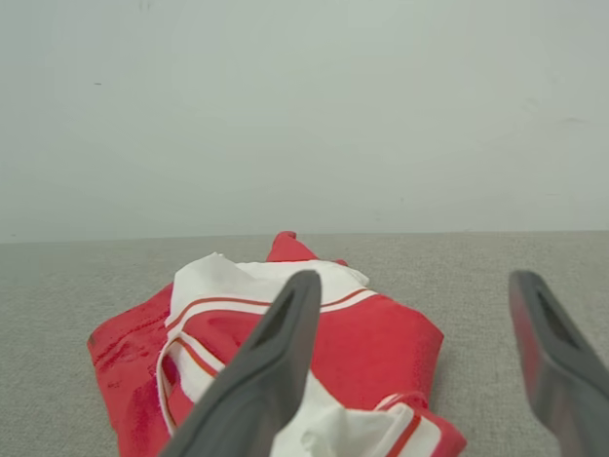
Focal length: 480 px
Please report the distance between the lens and the garment at pixel column 375, row 351. Reply in plain English.
=> From the viewpoint of this photo, the garment at pixel column 375, row 351 is 26.1 centimeters away.
Would you say the point at column 573, row 68 or the point at column 274, row 141 is farther from the camera? Reply in plain English.
=> Given the point at column 573, row 68 and the point at column 274, row 141, the farther one from the lens is the point at column 274, row 141.
How far is the point at column 493, row 210 from me, looking through this camera? Reply in plain English.
=> In this image, the depth of the point at column 493, row 210 is roughly 64.5 centimeters.
how far the garment at pixel column 375, row 351 from the point at column 46, row 409
Reply in plain English.
=> Going straight from the garment at pixel column 375, row 351 to the point at column 46, row 409 covers 21.2 centimeters.
